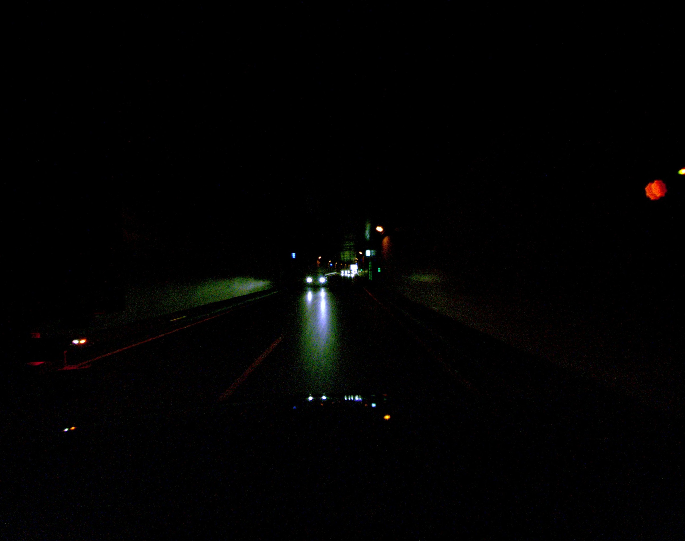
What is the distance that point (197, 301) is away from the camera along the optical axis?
9.87 meters

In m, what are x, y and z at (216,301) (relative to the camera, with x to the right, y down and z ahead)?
(-5.97, 1.33, 11.24)

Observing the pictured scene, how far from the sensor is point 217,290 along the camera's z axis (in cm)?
1138

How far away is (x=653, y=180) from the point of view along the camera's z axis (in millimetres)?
2066

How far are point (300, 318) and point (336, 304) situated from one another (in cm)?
334

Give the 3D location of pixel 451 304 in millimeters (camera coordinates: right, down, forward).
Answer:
(2754, 802, 6165)

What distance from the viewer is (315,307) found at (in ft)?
36.3

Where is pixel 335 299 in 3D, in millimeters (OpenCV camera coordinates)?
(-483, 1527, 13704)

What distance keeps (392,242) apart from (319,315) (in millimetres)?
6874

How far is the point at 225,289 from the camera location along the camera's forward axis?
39.7ft

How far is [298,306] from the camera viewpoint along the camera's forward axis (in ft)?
37.7

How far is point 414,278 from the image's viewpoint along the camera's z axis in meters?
9.60

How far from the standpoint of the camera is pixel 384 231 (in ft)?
53.7

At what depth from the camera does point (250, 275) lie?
15.4 m
